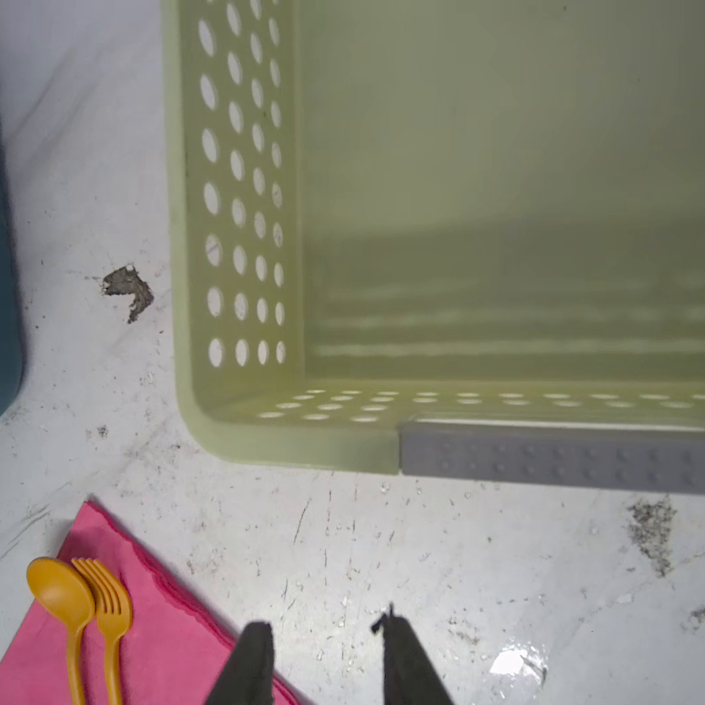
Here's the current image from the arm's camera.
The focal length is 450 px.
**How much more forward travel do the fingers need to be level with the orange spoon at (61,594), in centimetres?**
10.9 centimetres.

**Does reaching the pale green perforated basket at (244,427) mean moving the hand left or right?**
Left.

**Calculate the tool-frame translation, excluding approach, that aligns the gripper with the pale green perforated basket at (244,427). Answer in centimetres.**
2.0 centimetres to the left, 2.1 centimetres up.

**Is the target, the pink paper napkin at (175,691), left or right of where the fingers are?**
Left.

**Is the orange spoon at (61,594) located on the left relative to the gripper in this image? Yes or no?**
Yes.

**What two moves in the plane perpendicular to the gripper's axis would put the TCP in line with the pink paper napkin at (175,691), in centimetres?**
7.5 centimetres to the left, 15.4 centimetres down.

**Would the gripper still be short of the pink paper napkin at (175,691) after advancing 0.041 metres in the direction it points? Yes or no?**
Yes.

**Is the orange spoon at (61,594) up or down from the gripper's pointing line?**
Down.

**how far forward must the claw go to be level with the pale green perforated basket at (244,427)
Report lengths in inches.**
1.8 inches.

